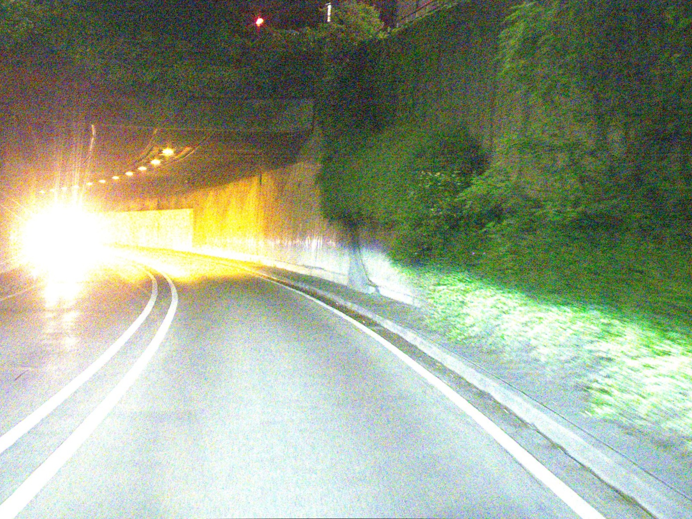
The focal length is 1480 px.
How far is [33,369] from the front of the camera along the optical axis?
15.5 meters

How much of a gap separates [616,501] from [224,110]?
139 ft

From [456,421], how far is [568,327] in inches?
70.0

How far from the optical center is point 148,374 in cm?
1533

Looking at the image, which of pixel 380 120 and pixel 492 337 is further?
pixel 380 120

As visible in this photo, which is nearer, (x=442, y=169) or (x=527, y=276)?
(x=527, y=276)

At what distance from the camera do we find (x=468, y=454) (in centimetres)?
1028

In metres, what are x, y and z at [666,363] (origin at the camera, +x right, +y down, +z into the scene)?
(2.05, 0.67, 9.52)

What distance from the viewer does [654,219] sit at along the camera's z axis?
45.4 feet

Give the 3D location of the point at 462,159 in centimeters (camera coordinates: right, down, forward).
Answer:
(200, -170, 2541)

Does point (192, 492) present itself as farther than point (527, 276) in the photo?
No

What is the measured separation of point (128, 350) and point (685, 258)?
840cm

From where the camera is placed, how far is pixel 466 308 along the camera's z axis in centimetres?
1938

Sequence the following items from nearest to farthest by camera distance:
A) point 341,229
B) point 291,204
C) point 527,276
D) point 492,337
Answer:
1. point 527,276
2. point 492,337
3. point 341,229
4. point 291,204

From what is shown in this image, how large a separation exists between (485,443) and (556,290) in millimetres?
3074

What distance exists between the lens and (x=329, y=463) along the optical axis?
9.75m

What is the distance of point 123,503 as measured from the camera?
26.6 feet

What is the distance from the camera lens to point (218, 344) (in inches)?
760

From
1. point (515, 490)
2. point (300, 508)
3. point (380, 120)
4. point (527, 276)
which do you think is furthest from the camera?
point (380, 120)

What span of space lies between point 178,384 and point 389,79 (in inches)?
1073

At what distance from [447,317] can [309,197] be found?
3121 cm

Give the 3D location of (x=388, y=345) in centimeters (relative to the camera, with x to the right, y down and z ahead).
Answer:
(57, 116, 2003)

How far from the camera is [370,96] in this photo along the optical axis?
3875cm
